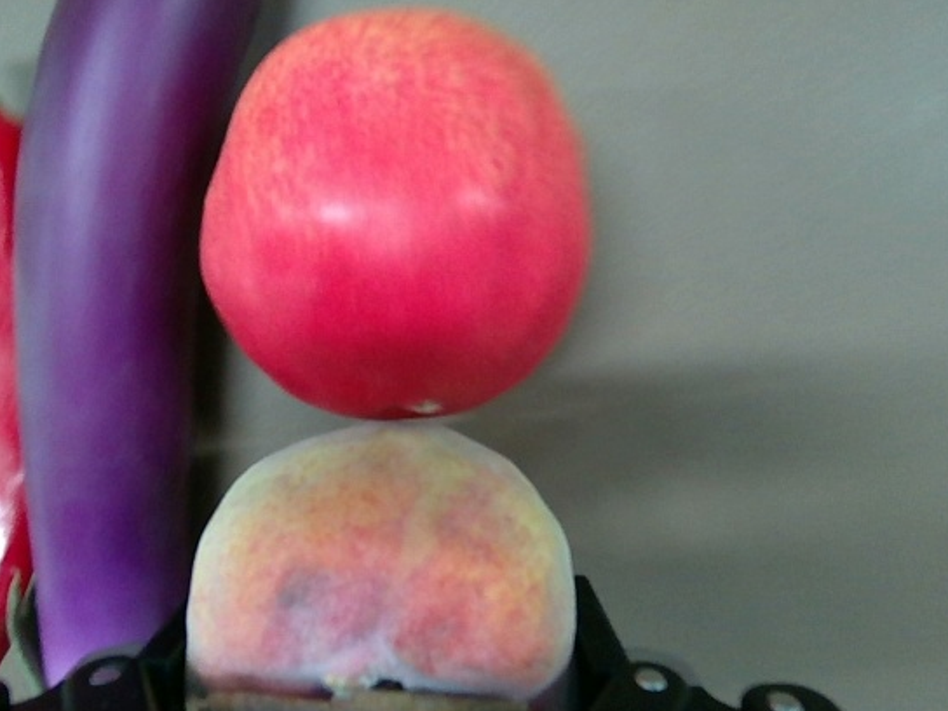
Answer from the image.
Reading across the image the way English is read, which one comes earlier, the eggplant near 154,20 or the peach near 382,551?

the eggplant

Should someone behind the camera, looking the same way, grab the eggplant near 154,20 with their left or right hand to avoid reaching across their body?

left

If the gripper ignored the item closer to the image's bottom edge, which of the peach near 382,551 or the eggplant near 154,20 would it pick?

the eggplant

